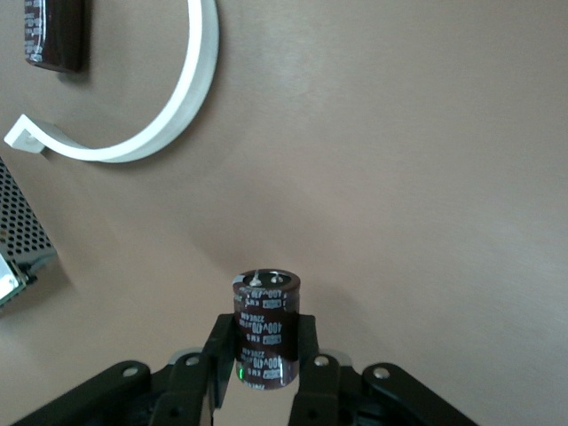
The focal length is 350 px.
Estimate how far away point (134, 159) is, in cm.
24.0
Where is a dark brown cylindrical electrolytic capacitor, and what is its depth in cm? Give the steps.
Position in the image: (267, 293)
Edge pixels: (266, 269), (266, 389)
Apparent span = 389 - 269 = 120 px
True span ≈ 5.2 cm
Depth = focal length * true span / apparent span = 350 * 5.2 / 120 = 15.2 cm
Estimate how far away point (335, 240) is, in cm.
21.8
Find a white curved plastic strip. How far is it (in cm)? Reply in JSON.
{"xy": [30, 135], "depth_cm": 24.0}
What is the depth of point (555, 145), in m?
0.184
